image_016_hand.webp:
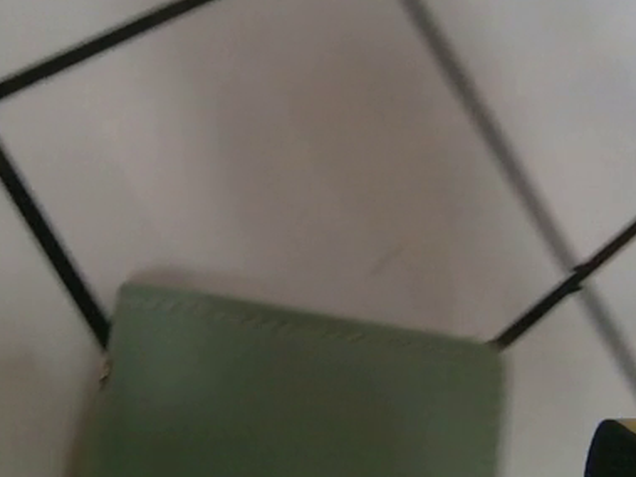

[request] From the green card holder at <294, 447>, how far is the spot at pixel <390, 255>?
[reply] 45mm.
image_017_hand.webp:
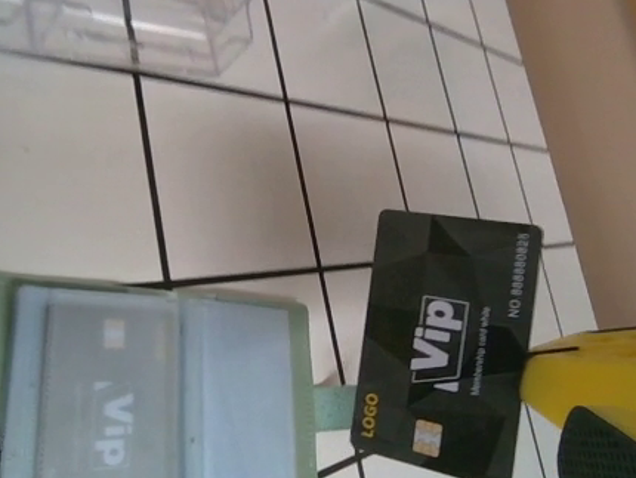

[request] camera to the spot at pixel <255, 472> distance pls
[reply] 253mm.
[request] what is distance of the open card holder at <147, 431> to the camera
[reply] 219mm.
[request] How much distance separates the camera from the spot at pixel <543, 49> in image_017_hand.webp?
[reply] 677mm.
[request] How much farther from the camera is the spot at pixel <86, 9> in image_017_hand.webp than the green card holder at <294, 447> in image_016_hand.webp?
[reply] 115mm.
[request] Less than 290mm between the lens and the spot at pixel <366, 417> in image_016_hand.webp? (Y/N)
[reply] Y.
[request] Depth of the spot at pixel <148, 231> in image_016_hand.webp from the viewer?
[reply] 128mm.
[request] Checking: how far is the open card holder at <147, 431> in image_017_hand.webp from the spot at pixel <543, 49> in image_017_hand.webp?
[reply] 628mm.
